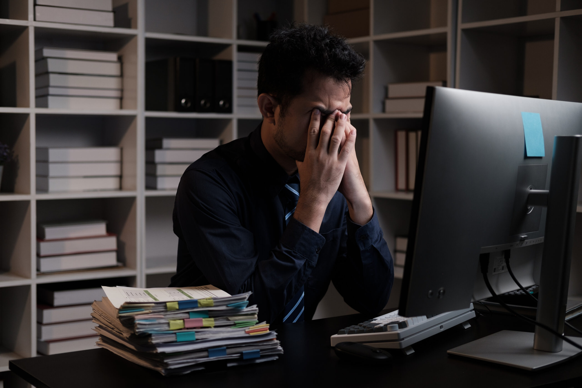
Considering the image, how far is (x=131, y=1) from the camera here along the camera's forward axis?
2.62 m

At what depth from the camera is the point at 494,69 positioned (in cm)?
247

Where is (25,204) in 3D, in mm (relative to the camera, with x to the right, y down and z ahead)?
(-1121, 46, 2434)

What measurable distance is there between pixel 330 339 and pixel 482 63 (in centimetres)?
168

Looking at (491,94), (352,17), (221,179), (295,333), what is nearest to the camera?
(491,94)

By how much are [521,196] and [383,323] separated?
0.36 metres

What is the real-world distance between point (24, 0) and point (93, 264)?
1.16 meters

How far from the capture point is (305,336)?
1200 mm

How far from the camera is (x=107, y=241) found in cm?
263

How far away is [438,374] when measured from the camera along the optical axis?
983 mm

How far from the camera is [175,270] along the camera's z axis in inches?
109

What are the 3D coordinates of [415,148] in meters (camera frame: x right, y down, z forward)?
(0.58, -0.21, 2.70)

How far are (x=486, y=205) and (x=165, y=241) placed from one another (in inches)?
91.8

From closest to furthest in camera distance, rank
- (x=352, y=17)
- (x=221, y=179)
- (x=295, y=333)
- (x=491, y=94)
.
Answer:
(x=491, y=94), (x=295, y=333), (x=221, y=179), (x=352, y=17)

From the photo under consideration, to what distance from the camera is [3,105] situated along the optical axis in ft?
8.76

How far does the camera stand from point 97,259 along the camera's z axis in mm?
2607

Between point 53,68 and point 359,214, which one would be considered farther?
point 53,68

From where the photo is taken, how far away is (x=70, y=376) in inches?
38.7

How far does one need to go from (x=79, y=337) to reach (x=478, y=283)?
205 centimetres

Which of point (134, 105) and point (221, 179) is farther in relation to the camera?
point (134, 105)

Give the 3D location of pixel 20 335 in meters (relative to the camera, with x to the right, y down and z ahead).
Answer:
(-1.18, 0.62, 2.52)

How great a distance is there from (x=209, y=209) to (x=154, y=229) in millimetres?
1768

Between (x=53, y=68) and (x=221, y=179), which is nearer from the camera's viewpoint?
(x=221, y=179)
